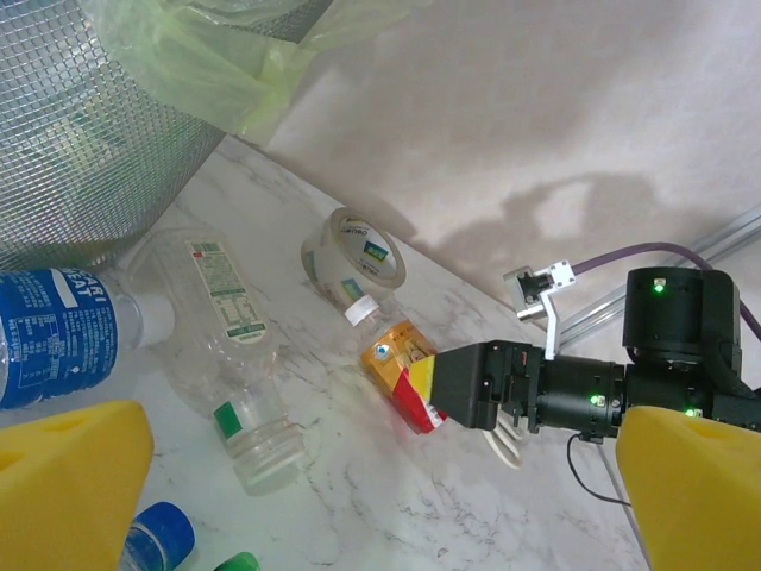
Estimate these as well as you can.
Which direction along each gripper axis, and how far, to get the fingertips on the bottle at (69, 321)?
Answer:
Left: 144 mm, then down: 46 mm, then forward: 103 mm.
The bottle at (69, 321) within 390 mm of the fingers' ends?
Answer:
Yes.
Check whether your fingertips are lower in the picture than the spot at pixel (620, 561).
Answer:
No.
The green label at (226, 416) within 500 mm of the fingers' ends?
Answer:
Yes.
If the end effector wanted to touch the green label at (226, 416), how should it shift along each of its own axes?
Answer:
Left: 93 mm, then down: 131 mm, then forward: 130 mm.
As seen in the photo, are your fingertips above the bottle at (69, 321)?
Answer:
No.
